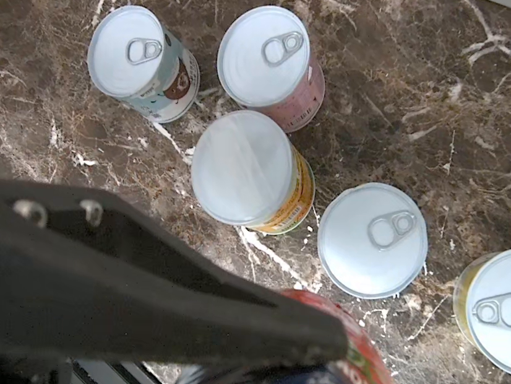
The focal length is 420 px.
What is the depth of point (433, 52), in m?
0.35
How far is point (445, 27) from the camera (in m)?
0.35
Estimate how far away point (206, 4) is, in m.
0.41
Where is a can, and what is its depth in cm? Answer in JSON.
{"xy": [144, 69], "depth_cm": 34.7}
